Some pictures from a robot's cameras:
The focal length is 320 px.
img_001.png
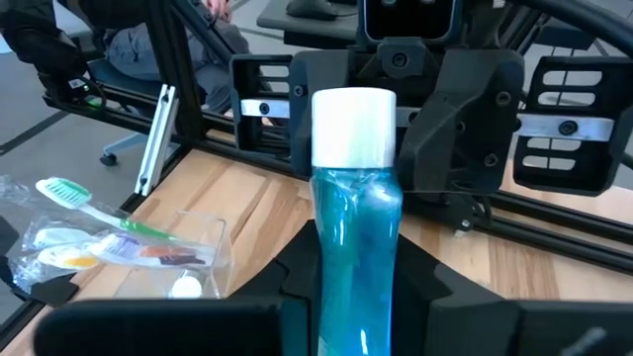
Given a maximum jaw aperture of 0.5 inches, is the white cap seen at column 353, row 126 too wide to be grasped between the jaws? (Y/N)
Y
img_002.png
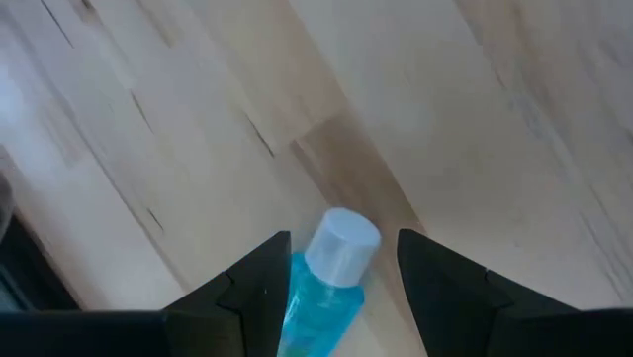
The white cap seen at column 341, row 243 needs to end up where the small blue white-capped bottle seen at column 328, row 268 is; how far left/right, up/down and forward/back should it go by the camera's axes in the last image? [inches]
0.2 inches to the left, 0.4 inches down, 0.1 inches forward
